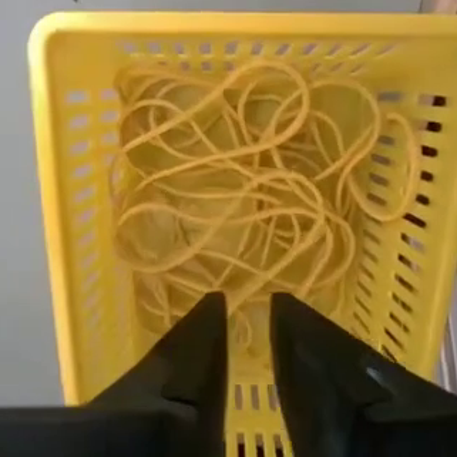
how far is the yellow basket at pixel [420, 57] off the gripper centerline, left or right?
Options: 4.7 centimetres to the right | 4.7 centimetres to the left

4.7 centimetres to the right

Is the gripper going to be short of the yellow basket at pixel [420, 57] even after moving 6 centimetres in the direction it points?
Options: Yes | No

No

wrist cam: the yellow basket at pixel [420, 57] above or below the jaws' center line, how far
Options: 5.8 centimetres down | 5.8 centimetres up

5.8 centimetres up

